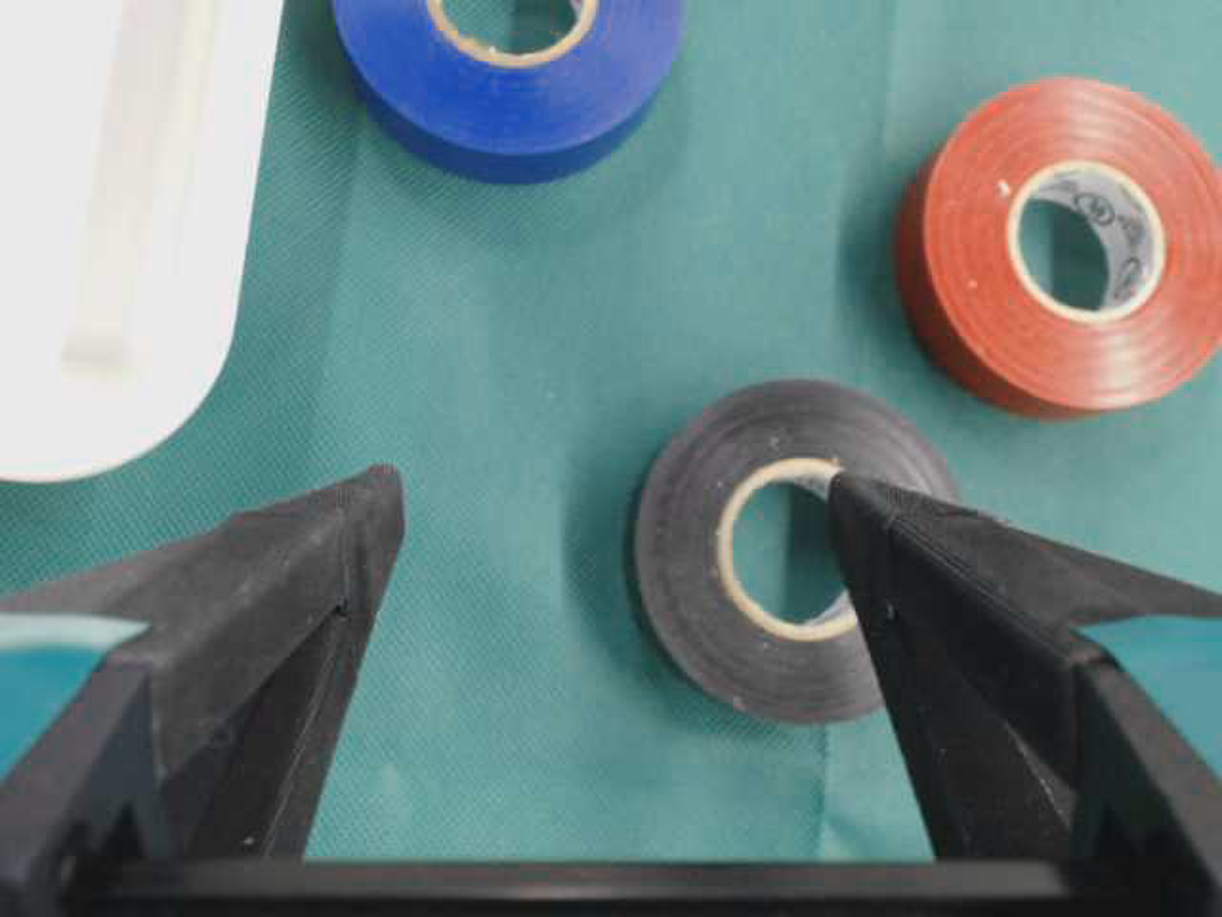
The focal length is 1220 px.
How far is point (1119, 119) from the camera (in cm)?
26.9
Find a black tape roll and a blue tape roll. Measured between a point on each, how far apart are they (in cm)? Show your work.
Black tape roll: pixel (795, 430), depth: about 24.9 cm
Blue tape roll: pixel (493, 123), depth: about 25.0 cm
Offset across the image: about 8.9 cm
Depth offset = 25.0 - 24.9 = 0.1 cm
Straight-line distance = sqrt(offset across the image^2 + depth offset^2) = sqrt(8.9^2 + 0.1^2) = 8.9 cm
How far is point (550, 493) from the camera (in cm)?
25.8
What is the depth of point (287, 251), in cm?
25.7
